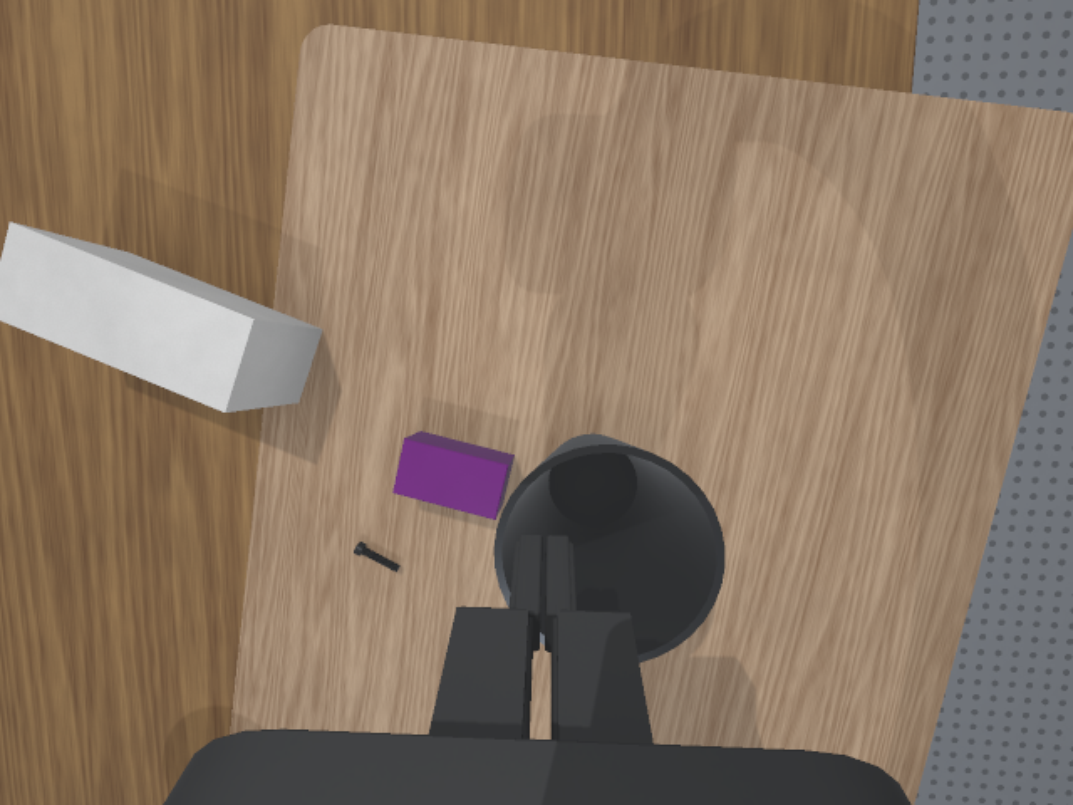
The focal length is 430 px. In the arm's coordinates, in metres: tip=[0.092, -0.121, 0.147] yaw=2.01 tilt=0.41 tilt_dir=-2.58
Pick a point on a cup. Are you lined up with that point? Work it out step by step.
Cup: pixel (621, 537)
Spot straight below the gripper: (557, 457)
Gap right in the picture ≈ 0.036 m
Gap up in the picture ≈ -0.039 m
Picture right, in the arm's axes = (cos(yaw), sin(yaw)) = (cos(2.01), sin(2.01)) = (-0.425, 0.905)
Picture up, in the arm's axes = (-sin(yaw), cos(yaw)) = (-0.905, -0.425)
Move = gap right × picture right + gap up × picture up = 0.036 × (-0.425, 0.905) + (-0.039) × (-0.905, -0.425) = (0.020, 0.049) m
Goal = tip + move = (0.092, -0.121) + (0.020, 0.049) = (0.112, -0.072) m
Length of the move = √(0.020² + 0.049²) = 0.053 m
Lined up (within 0.02 m)? 0.053 ≥ 0.02, so no
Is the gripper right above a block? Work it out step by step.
Block: pixel (453, 473)
Spot straight below the gripper: (557, 457)
Gap right in the picture ≈ -0.055 m
Gap up in the picture ≈ -0.006 m
Picture right, in the arm's axes = (cos(yaw), sin(yaw)) = (cos(2.01), sin(2.01)) = (-0.425, 0.905)
Picture up, in the arm's axes = (-sin(yaw), cos(yaw)) = (-0.905, -0.425)
Move = gap right × picture right + gap up × picture up = -0.055 × (-0.425, 0.905) + (-0.006) × (-0.905, -0.425) = (0.029, -0.047) m
Goal = tip + move = (0.092, -0.121) + (0.029, -0.047) = (0.121, -0.168) m
Length of the move = √(0.029² + (-0.047)²) = 0.055 m
Lined up (within 0.02 m)? 0.055 ≥ 0.02, so no
